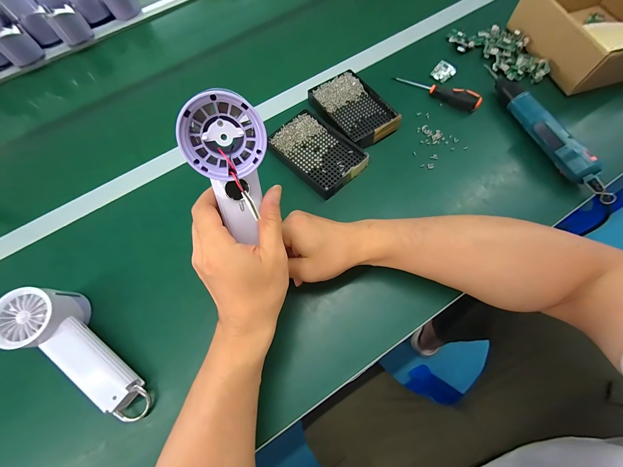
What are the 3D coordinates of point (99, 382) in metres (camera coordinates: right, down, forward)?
(-0.228, 0.160, 0.281)

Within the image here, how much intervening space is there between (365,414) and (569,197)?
438 mm

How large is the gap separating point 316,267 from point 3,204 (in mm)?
1002

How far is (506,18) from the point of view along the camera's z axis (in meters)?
0.49

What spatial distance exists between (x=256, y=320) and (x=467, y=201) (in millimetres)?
334

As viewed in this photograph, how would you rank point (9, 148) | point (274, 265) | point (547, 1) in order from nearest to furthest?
point (274, 265) → point (547, 1) → point (9, 148)

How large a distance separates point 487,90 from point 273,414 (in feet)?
1.85

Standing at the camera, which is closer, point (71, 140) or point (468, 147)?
point (468, 147)

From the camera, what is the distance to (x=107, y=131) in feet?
2.67

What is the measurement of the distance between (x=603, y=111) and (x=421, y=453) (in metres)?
0.60

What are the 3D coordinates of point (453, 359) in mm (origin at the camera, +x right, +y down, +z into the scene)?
(460, 409, 846)

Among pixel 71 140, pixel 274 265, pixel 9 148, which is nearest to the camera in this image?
pixel 274 265

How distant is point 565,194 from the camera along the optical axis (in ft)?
1.23

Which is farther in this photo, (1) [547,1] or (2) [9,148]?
(2) [9,148]

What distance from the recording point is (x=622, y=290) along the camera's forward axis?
235 millimetres

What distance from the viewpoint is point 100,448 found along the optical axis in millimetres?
286

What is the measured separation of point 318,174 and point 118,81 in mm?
698

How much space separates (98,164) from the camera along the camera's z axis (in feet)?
2.81

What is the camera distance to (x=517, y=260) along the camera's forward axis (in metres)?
0.25

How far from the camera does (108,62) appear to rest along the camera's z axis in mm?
653

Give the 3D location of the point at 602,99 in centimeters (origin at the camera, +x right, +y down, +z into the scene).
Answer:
(46.2, -21.3, 41.5)

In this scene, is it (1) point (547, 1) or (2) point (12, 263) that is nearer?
(2) point (12, 263)

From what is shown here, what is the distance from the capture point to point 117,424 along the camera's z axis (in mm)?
287
